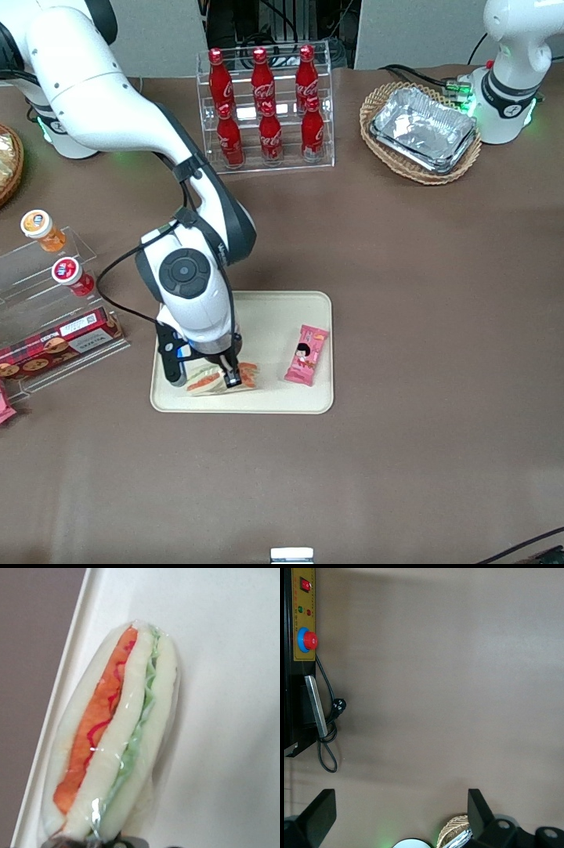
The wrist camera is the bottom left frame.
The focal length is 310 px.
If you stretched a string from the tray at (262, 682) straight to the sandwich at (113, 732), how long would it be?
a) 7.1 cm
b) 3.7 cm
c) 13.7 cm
c
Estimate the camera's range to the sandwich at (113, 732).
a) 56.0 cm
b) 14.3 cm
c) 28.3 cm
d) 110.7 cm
b
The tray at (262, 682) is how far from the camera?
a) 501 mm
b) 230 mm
b
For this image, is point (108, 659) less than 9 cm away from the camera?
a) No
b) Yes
a
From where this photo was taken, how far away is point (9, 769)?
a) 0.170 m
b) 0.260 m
b
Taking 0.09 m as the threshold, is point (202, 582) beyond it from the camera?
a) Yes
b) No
a
